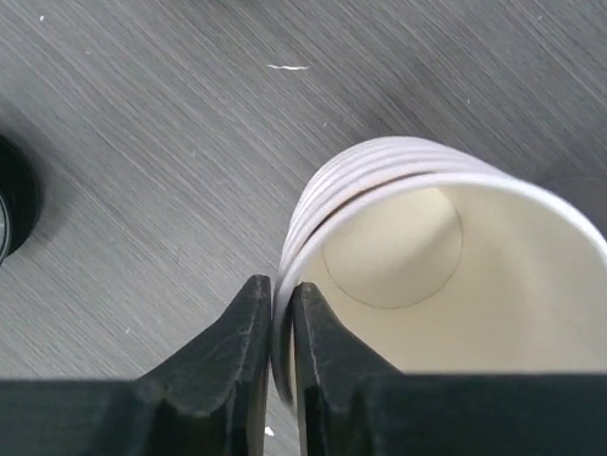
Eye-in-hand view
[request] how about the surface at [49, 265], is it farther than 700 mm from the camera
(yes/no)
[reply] no
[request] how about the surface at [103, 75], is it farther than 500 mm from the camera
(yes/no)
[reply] no
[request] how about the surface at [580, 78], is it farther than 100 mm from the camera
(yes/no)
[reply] yes
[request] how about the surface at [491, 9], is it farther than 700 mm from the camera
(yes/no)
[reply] no
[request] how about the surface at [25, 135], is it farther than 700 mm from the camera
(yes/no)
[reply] no
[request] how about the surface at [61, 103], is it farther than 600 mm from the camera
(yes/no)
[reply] no
